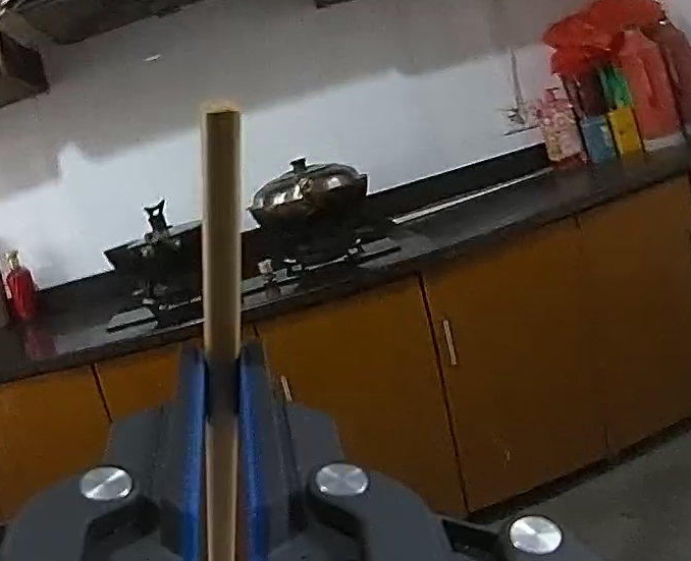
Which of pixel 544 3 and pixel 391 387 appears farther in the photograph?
pixel 544 3

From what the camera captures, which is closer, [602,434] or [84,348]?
[84,348]

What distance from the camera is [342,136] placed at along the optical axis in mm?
1857

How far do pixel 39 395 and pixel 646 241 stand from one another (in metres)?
1.495

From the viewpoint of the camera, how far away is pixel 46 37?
5.103 feet

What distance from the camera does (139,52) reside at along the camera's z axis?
1732 mm

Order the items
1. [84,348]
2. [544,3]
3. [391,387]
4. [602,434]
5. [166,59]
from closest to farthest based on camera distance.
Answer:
[84,348], [391,387], [602,434], [166,59], [544,3]

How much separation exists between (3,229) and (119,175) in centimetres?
42.3

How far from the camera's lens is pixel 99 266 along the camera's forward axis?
180.5 cm

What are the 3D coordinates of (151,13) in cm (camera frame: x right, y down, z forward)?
(-56.2, -79.6, 168.2)

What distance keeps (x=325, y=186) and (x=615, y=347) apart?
0.838 m

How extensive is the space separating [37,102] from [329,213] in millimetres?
992

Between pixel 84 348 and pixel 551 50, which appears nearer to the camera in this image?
pixel 84 348

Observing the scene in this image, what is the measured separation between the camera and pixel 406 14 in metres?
1.832

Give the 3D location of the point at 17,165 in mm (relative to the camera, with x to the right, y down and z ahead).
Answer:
(-1008, -347, 1726)

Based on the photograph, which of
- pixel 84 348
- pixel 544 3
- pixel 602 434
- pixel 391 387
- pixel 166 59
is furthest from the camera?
pixel 544 3

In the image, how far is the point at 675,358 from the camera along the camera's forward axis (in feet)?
4.975

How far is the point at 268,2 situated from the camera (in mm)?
1768

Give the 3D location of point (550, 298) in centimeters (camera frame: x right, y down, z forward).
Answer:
(48.8, 5.1, 142.9)

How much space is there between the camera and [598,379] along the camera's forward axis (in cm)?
148.7

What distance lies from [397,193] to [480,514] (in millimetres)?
965

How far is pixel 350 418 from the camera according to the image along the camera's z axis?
1402 millimetres

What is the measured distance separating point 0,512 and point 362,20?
1736 mm
